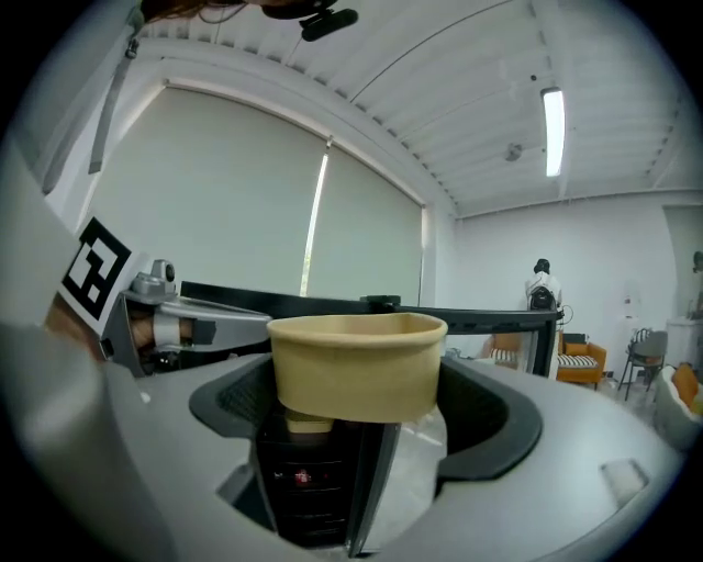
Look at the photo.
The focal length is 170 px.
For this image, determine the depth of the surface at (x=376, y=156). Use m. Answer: 1.67 m.
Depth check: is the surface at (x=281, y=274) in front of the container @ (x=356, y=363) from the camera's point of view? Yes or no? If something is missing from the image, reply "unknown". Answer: No.
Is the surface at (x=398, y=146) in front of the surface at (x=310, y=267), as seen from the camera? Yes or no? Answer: No.
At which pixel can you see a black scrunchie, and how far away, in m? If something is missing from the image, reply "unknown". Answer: unknown
